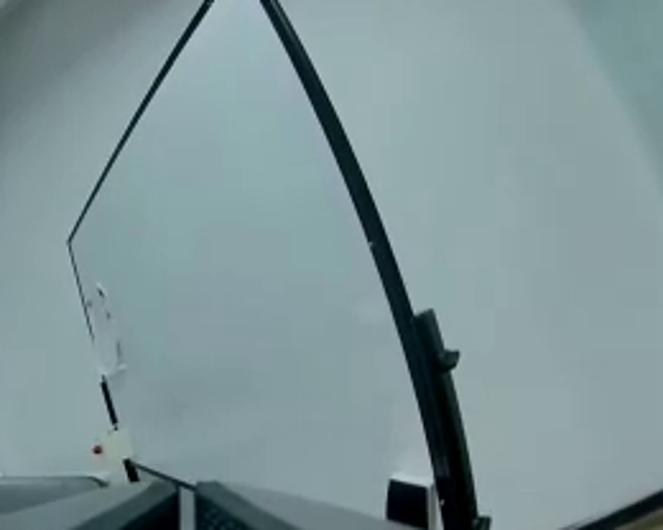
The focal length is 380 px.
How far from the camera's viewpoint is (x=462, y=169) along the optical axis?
1.354 m

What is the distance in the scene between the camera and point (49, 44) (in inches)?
60.74

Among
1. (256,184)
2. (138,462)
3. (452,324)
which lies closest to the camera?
(256,184)

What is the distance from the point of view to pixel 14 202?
1.433 meters

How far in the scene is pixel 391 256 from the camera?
459 millimetres

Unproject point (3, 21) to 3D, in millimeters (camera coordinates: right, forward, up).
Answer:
(-1824, 1589, 1621)

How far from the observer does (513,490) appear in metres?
1.261

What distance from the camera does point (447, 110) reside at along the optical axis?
1.364m

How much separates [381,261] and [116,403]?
111.3cm

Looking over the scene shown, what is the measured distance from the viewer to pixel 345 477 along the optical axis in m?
0.515

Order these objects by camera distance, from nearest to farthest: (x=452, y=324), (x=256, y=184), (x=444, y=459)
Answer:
(x=444, y=459) → (x=256, y=184) → (x=452, y=324)

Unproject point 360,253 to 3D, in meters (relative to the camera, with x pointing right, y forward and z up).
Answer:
(0.035, 0.478, 0.014)

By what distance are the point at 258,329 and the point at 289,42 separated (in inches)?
16.59

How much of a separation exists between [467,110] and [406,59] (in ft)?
0.917

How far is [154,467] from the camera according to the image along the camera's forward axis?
974 mm

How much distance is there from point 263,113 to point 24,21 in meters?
2.276

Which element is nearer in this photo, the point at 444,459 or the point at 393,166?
the point at 444,459

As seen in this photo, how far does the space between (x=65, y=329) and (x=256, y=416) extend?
1.211 meters

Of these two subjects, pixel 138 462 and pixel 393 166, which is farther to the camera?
pixel 393 166

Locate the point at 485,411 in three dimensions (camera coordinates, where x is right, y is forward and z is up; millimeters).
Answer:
(538, 1305, -469)

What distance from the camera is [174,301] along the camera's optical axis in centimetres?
76.5

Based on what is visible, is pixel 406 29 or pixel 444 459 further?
pixel 406 29

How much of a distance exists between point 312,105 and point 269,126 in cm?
7.9
